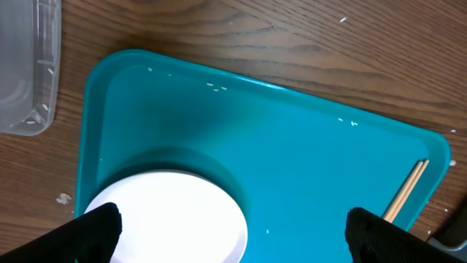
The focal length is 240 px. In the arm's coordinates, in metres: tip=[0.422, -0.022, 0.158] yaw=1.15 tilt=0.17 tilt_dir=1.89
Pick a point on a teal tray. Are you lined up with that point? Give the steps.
Teal tray: pixel (309, 158)
Spot straight below the gripper: (214, 112)
Gap right in the image ≈ 0.109 m
Gap up in the image ≈ -0.057 m
Image right, in the arm's axes = (cos(yaw), sin(yaw)) = (cos(1.15), sin(1.15)) = (0.408, 0.913)
Image up, in the arm's axes = (-sin(yaw), cos(yaw)) = (-0.913, 0.408)
Move = gap right × image right + gap up × image up = 0.109 × (0.408, 0.913) + (-0.057) × (-0.913, 0.408) = (0.097, 0.076) m
Target = tip + move = (0.422, -0.022) + (0.097, 0.076) = (0.519, 0.054) m
Distance to move = √(0.097² + 0.076²) = 0.123 m
Lined up (within 0.02 m)? 0.123 ≥ 0.02, so no
